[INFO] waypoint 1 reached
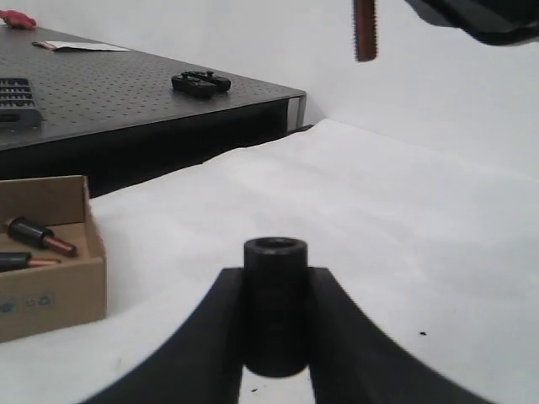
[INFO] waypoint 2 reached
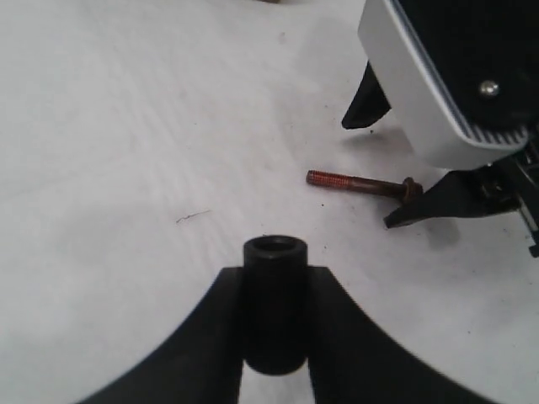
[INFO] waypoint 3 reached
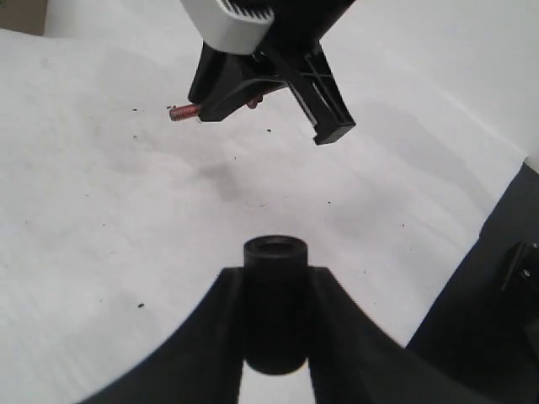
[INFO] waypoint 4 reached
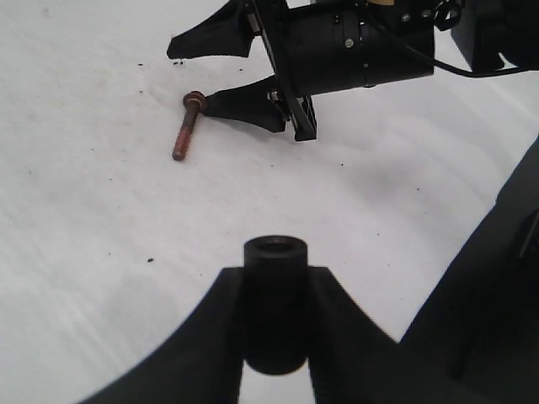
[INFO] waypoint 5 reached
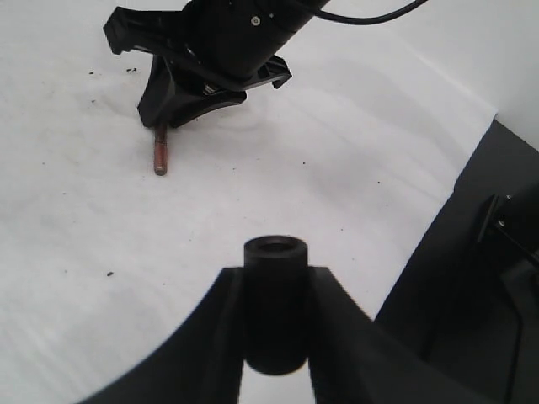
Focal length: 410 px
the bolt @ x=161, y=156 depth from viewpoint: 31 cm
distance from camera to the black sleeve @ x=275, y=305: 10 cm
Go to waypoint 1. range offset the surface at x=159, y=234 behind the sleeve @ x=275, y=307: 31 cm
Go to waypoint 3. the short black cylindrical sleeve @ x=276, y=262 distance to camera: 10 cm
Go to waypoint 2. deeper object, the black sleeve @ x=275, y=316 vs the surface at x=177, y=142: the surface at x=177, y=142
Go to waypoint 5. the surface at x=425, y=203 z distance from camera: 44 cm
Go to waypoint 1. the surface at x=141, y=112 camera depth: 60 cm
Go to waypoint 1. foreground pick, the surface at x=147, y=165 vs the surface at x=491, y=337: the surface at x=491, y=337
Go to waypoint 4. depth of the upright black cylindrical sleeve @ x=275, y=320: 10 cm
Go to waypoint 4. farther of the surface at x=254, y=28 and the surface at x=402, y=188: the surface at x=402, y=188
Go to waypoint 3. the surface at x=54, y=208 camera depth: 27 cm
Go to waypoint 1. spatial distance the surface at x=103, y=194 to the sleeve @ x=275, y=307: 47 cm
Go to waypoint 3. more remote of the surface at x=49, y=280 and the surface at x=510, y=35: the surface at x=510, y=35
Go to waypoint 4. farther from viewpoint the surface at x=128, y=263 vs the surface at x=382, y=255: the surface at x=382, y=255
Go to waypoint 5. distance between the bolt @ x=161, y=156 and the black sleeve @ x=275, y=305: 23 cm
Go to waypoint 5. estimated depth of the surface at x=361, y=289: 31 cm
